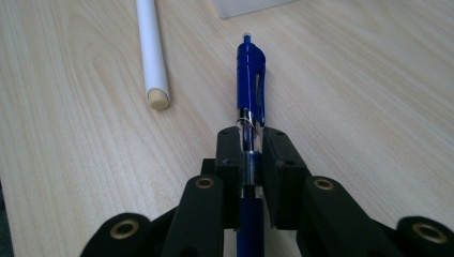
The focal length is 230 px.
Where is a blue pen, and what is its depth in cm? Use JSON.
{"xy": [251, 56], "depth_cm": 11.6}
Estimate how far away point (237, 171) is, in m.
0.073
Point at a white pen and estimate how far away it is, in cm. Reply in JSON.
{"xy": [155, 78], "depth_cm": 13.2}
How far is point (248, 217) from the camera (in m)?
0.085
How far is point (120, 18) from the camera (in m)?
0.172
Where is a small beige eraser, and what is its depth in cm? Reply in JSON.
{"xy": [157, 99], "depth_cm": 12.8}
